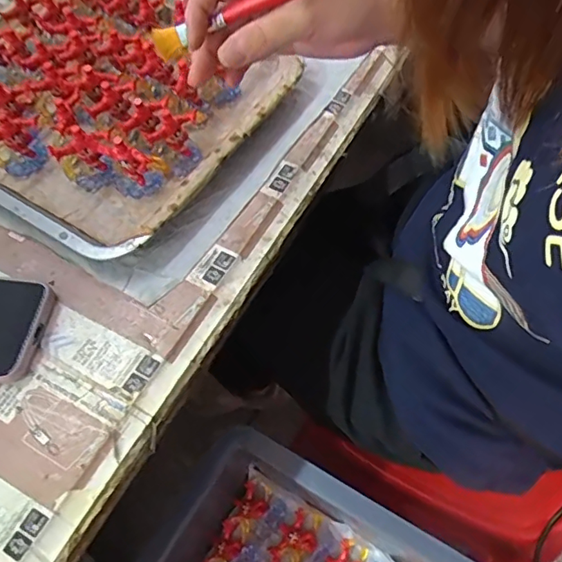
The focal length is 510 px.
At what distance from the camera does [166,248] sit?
0.396 metres

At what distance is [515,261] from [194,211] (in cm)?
25.5

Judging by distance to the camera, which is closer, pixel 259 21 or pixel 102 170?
pixel 259 21

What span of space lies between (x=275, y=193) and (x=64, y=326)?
0.186 metres

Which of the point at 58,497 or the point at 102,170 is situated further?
the point at 102,170

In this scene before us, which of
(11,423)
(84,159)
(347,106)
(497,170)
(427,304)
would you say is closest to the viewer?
(497,170)

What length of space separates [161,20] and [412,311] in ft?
1.167

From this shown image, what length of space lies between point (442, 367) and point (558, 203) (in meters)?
0.196

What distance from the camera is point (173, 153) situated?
16.93 inches

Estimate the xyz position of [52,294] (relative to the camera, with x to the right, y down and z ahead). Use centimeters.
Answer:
(-16.2, 1.1, 37.6)

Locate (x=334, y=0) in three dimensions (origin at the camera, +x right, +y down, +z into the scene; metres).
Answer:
(0.031, -0.155, 0.303)

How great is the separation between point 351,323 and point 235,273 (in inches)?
4.76

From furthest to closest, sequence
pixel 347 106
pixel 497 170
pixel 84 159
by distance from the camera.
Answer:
pixel 347 106 > pixel 84 159 > pixel 497 170

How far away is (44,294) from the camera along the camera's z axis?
1.204 feet

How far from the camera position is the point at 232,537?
1.599ft

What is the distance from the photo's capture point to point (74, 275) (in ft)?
1.285

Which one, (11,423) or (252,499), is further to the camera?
(252,499)

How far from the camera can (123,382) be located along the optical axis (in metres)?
0.343

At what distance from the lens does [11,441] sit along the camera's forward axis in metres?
0.329

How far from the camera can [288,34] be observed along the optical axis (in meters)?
0.311

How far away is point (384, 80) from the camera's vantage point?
48.3cm

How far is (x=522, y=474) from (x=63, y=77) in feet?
1.581

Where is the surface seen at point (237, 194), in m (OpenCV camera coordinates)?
(-0.033, -0.066, 0.416)
